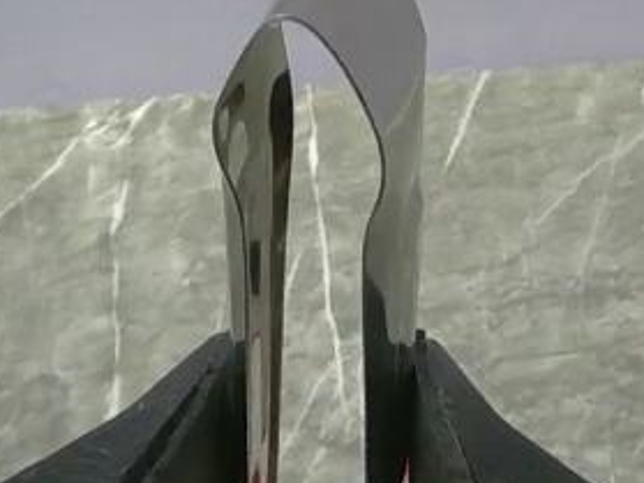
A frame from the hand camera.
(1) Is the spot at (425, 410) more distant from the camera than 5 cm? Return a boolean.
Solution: True
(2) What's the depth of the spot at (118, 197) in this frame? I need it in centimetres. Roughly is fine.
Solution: 46 cm
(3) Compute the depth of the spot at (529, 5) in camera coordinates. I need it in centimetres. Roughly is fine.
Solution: 43 cm
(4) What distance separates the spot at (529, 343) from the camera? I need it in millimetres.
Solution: 369 mm
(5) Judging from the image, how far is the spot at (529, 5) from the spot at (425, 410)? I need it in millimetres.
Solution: 358 mm
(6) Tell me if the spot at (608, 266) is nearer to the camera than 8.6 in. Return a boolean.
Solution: False
